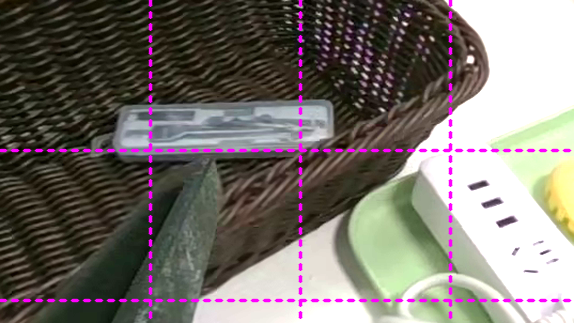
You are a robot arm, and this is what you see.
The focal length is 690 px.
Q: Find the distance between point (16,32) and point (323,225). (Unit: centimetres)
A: 19.3
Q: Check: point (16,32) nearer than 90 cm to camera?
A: yes
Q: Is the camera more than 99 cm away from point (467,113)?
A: no
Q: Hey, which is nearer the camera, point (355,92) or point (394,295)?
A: point (394,295)
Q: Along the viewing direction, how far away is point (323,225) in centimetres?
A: 40.3
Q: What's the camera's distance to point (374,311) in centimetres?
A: 36.3
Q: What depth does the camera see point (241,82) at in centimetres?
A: 47.0
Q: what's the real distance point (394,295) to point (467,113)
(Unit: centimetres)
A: 14.8
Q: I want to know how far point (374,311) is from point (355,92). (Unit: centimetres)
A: 14.8
